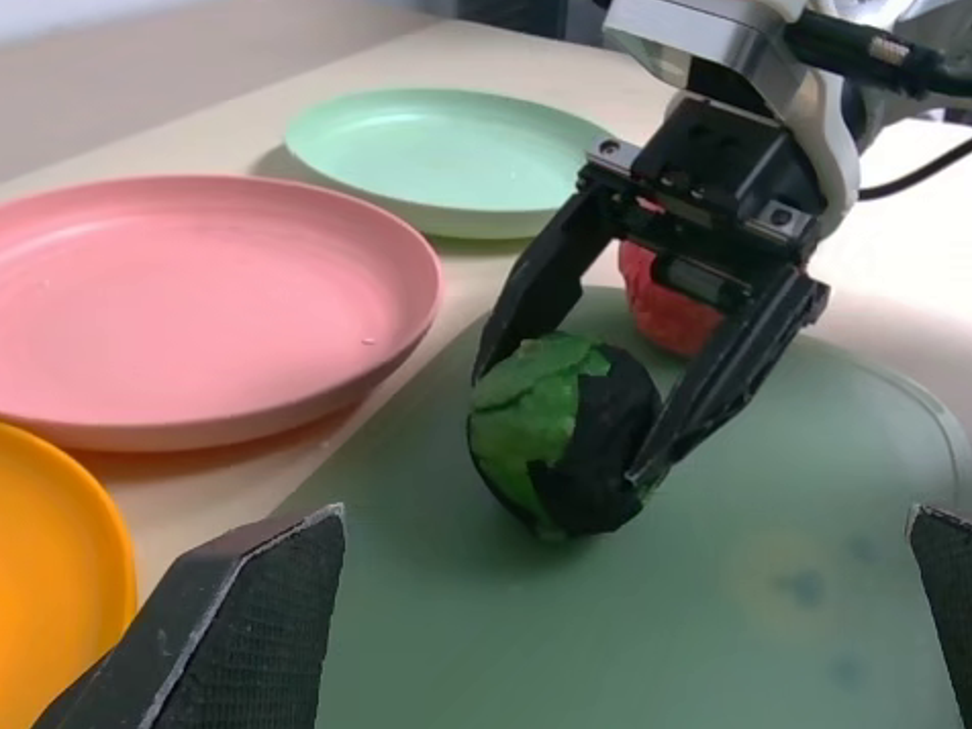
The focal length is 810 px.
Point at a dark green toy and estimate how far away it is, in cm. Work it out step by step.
Location: (562, 413)
Edge pixels: (554, 538), (570, 335)
Span in pixels = sqrt((570 - 554)**2 + (538 - 335)**2) = 204 px
True span ~ 5.8 cm
Depth = focal length * true span / span in pixels = 810 * 5.8 / 204 = 23.0 cm
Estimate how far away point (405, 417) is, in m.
0.289
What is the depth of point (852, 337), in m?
0.383
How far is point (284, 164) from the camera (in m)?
0.456
